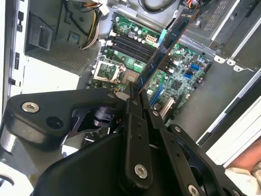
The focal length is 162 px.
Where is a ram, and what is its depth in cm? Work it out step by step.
Pixel: (167, 44)
Opposite edges: (137, 83), (192, 8)
Span in pixels = sqrt((192 - 137)^2 + (83 - 8)^2) = 93 px
Actual span: about 8.1 cm
Distance = focal length * actual span / span in pixels = 162 * 8.1 / 93 = 14.1 cm
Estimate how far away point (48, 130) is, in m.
0.06
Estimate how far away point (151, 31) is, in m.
0.34
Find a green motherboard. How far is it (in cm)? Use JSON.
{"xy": [179, 77], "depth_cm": 39.3}
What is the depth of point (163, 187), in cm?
6.7
